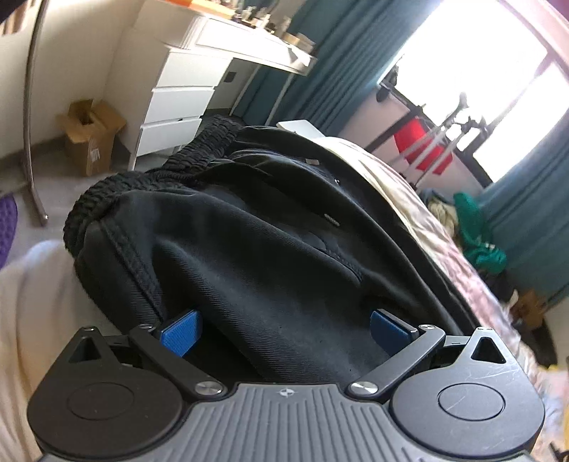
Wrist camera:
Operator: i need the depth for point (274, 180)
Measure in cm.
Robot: 30.6
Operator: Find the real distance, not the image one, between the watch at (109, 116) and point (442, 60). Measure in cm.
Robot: can't see any watch
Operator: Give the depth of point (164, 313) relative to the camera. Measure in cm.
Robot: 14.6
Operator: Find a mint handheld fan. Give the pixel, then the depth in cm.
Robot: can't see any mint handheld fan
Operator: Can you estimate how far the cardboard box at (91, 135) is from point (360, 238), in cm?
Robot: 109.6
